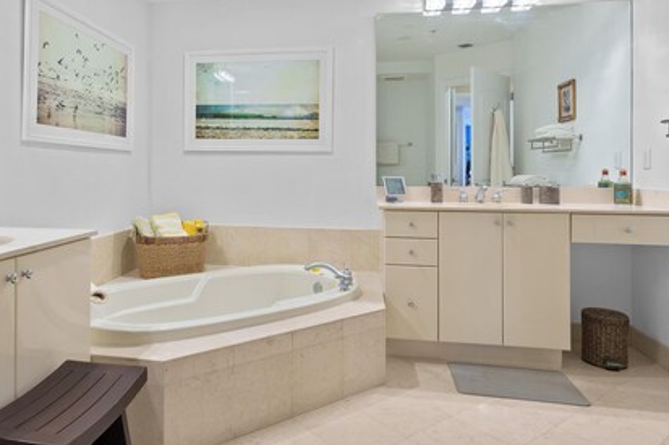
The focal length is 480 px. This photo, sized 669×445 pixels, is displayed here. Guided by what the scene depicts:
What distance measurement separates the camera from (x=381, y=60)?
3.09 m

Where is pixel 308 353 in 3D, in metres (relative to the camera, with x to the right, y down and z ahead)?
(-0.13, 0.57, 2.18)

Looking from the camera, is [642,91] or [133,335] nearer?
[133,335]

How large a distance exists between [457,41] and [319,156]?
3.73 feet

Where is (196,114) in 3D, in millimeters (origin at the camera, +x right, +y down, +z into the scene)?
(-947, -745, 3114)

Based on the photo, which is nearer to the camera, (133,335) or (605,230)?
(133,335)

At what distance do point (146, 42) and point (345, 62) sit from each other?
136cm

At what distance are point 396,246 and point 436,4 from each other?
1538mm

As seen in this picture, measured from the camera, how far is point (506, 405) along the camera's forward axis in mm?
2421

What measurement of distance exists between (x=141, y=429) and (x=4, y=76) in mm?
1520

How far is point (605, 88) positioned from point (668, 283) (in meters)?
1.13

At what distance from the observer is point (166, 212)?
3197mm

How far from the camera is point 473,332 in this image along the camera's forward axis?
2.77 meters

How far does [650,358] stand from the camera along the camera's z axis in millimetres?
3043

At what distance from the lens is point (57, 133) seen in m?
2.12

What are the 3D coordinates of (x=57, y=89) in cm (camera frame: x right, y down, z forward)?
(-135, -64, 210)

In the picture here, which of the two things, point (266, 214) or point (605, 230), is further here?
point (266, 214)

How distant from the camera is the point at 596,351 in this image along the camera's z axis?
9.59 ft

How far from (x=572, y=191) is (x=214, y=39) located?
8.04 ft

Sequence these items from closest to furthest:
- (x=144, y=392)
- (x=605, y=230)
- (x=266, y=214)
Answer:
(x=144, y=392), (x=605, y=230), (x=266, y=214)

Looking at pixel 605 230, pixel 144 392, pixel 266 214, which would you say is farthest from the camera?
pixel 266 214

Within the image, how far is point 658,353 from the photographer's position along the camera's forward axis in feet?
9.74

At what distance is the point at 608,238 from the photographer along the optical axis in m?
2.66
